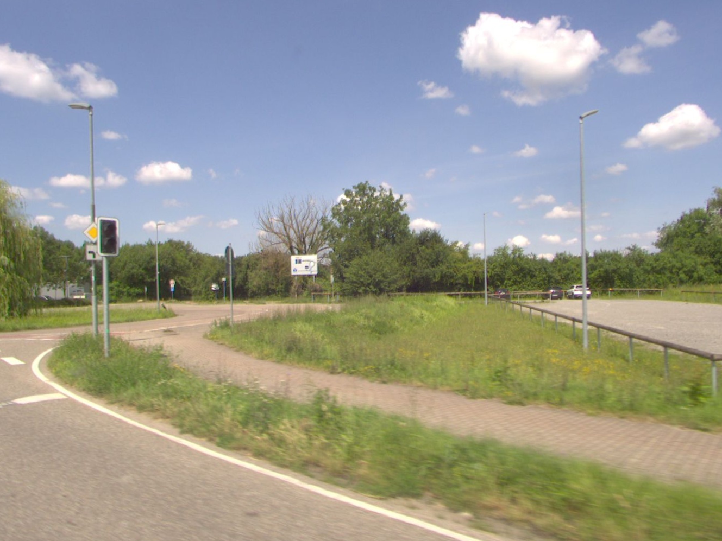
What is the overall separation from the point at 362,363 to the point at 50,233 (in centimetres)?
6924

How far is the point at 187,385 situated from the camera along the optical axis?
25.7ft

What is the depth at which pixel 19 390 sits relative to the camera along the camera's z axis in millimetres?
8137

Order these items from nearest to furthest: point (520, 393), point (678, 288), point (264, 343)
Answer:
point (520, 393), point (264, 343), point (678, 288)

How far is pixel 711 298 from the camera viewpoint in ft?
157

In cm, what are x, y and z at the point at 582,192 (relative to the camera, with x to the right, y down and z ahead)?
(762, -259, 1876)

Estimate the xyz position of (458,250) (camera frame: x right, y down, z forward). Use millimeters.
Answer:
(12838, -2453, 71210)

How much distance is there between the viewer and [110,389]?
25.2 ft

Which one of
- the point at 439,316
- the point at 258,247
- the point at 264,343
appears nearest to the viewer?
the point at 264,343

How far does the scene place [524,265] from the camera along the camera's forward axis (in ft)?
211

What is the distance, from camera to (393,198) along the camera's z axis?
71.7m

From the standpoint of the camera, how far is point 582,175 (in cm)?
1875

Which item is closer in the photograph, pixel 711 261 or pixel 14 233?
pixel 14 233

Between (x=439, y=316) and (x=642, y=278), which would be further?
(x=642, y=278)

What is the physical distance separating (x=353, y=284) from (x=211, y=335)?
25.4 m

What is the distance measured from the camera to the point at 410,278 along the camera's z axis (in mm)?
66335

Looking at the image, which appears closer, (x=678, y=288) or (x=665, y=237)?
(x=678, y=288)

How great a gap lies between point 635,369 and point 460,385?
8.96 meters

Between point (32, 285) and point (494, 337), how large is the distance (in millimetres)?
31568

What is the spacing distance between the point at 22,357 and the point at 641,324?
2820cm

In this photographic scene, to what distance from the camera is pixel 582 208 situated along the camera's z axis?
738 inches

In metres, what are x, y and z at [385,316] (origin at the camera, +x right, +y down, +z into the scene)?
(1.23, 2.20, 26.44)

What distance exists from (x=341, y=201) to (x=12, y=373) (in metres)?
65.4
